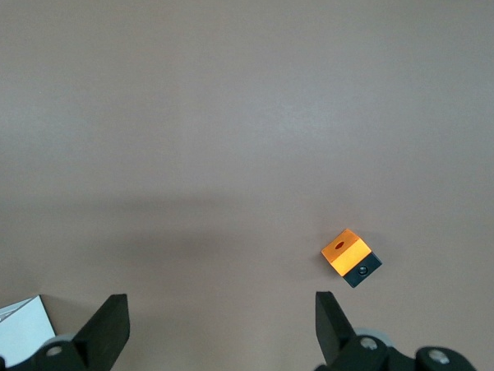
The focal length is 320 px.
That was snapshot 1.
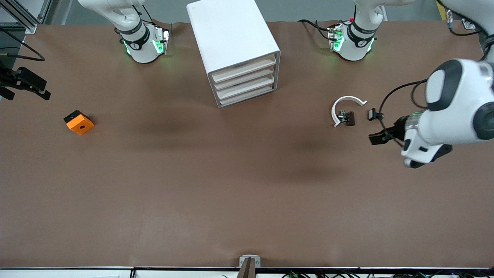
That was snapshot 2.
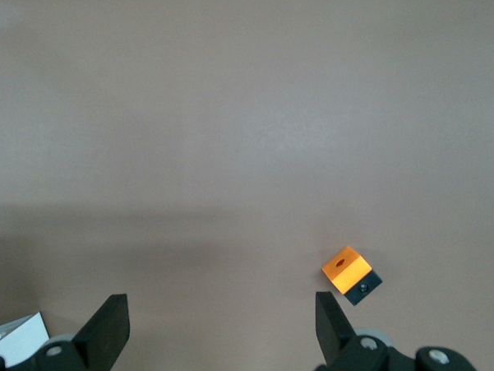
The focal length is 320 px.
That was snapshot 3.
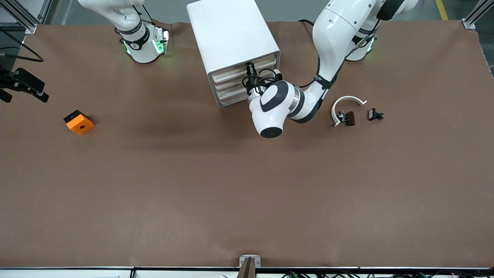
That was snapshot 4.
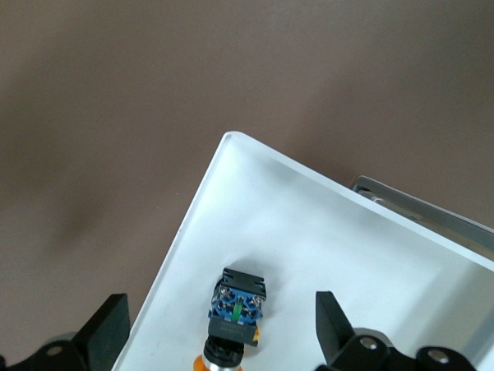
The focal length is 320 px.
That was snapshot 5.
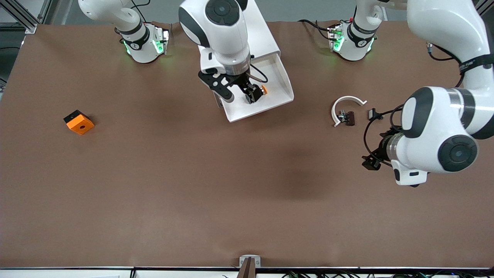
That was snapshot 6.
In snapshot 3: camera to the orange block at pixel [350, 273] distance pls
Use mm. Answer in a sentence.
The depth is 574 millimetres.
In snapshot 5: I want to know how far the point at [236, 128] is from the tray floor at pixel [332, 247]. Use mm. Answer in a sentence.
That's roughly 238 millimetres.
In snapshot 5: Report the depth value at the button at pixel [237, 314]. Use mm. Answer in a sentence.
It's roughly 223 millimetres from the lens.
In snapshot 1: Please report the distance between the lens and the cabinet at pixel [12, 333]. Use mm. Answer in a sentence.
It's roughly 550 millimetres from the lens.
